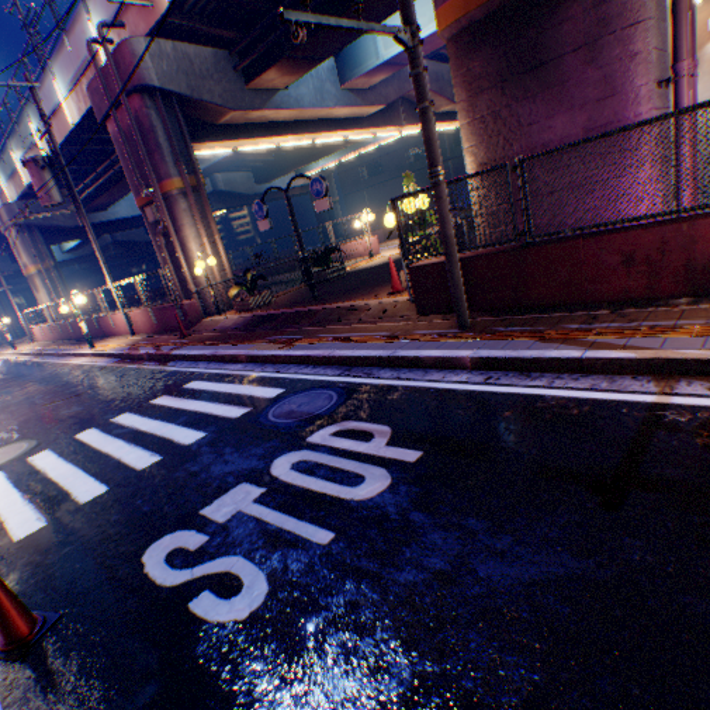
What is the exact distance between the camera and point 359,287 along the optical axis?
1396 centimetres

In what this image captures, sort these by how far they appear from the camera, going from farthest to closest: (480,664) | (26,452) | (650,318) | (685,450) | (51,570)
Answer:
(26,452)
(650,318)
(51,570)
(685,450)
(480,664)

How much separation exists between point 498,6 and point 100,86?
48.3 ft

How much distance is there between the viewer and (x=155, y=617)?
3097mm

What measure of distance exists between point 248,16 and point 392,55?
6197 mm

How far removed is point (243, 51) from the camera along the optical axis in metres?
16.9

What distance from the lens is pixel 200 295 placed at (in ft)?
51.7

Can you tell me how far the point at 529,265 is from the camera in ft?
23.7

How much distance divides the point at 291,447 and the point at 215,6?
15746 millimetres

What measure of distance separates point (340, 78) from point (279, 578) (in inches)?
893

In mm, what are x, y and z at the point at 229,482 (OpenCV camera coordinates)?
(-1379, 1411, 4784)

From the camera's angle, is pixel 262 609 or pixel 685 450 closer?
pixel 262 609

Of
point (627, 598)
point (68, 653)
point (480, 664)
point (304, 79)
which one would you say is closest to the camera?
point (480, 664)

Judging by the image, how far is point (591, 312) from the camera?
6.63 m

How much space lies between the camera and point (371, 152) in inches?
2319

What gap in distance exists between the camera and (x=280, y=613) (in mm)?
2885

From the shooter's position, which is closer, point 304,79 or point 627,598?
point 627,598

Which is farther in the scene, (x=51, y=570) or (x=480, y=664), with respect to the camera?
(x=51, y=570)

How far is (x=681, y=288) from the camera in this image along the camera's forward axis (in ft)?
20.0

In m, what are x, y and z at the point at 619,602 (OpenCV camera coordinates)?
(1.42, 1.35, 2.46)

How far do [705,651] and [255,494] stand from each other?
3.51 m

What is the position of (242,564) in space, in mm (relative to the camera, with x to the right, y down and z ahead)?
(-899, 1671, 3445)

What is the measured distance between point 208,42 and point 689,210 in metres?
17.5
